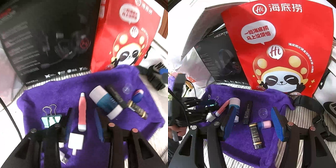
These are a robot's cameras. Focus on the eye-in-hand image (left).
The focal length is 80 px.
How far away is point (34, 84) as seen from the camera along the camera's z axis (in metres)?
0.206

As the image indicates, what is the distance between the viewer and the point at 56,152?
0.038 meters

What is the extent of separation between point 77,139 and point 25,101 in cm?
13.7

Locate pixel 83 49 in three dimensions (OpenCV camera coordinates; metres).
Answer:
(-0.001, -0.083, 0.180)

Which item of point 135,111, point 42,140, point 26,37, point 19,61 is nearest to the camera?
point 42,140

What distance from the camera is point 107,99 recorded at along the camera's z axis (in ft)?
0.516

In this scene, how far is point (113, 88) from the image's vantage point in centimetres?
20.3

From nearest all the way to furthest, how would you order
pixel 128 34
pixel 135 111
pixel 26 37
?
pixel 26 37 < pixel 128 34 < pixel 135 111

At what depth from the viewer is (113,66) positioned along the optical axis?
23.0cm

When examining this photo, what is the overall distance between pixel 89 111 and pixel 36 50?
0.181m

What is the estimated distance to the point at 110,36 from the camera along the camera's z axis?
0.148m

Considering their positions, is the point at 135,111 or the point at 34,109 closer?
the point at 34,109

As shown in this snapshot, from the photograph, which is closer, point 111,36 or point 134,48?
point 111,36

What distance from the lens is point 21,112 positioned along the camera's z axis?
15.5 cm

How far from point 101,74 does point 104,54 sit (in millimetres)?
54

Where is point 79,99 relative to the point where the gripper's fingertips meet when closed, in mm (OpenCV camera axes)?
(-12, -7, 59)

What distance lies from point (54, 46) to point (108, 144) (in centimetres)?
24.2

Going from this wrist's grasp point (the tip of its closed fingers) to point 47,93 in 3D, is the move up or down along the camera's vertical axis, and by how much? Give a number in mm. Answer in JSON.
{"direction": "up", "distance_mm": 23}

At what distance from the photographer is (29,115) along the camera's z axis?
0.428 feet

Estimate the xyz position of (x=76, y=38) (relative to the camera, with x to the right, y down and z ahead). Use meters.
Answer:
(-0.016, -0.099, 0.149)

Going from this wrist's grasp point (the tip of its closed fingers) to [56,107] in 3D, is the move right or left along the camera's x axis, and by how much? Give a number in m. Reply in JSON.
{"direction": "left", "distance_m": 0.064}

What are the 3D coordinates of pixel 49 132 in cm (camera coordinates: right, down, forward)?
(-3.3, 4.5, 6.0)

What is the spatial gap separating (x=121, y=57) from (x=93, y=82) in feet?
0.383

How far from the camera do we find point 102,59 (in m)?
0.201

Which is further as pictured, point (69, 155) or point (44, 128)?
point (44, 128)

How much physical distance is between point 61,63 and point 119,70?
16.3 centimetres

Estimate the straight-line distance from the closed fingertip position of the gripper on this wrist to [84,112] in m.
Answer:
0.035
